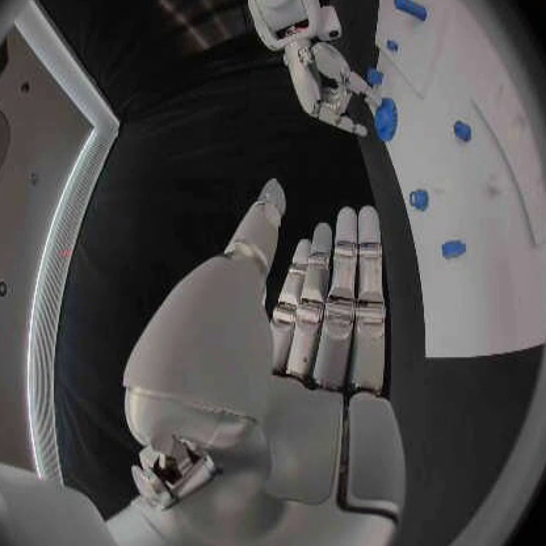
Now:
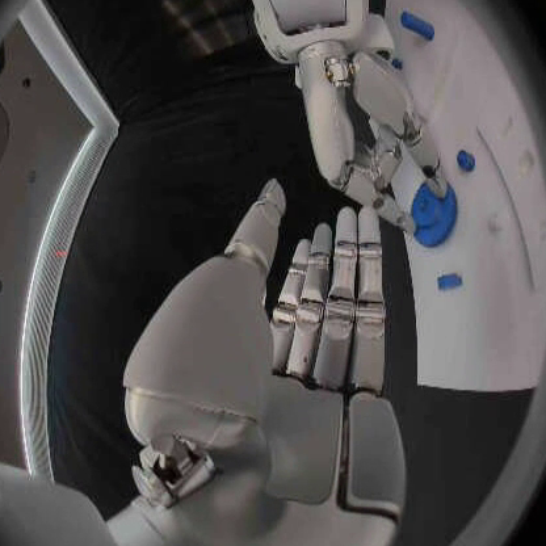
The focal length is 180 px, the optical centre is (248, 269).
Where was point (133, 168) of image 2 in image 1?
[134, 166]
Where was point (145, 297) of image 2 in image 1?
[150, 292]
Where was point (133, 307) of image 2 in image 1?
[138, 303]
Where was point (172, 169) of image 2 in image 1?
[174, 165]
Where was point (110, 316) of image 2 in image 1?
[116, 313]
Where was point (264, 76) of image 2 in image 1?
[262, 69]
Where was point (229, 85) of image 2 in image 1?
[227, 80]
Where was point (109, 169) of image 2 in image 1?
[110, 169]
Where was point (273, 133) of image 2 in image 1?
[273, 124]
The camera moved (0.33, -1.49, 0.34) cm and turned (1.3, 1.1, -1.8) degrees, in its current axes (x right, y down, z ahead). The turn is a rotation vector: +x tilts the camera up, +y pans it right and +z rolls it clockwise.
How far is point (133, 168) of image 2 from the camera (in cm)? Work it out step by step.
Match in image 1: (134, 166)
Lens distortion: too large to triangulate
Depth: about 97.4 cm
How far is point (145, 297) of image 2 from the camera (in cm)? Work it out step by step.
Match in image 1: (150, 292)
Lens distortion: too large to triangulate
Depth: about 67.6 cm
